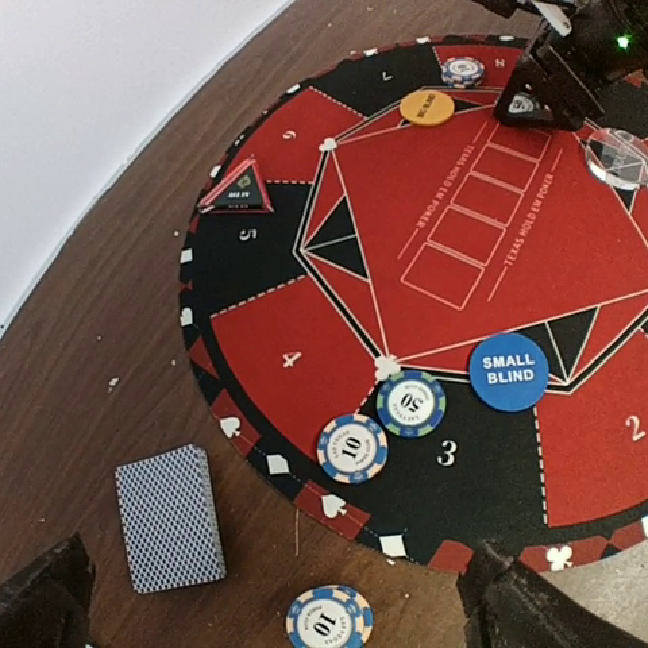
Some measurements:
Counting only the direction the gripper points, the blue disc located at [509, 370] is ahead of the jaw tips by 14.8 cm.
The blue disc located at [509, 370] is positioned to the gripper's right.
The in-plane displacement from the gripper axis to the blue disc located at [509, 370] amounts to 13.5 cm right and 2.9 cm down.
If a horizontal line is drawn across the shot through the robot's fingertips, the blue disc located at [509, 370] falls above it.
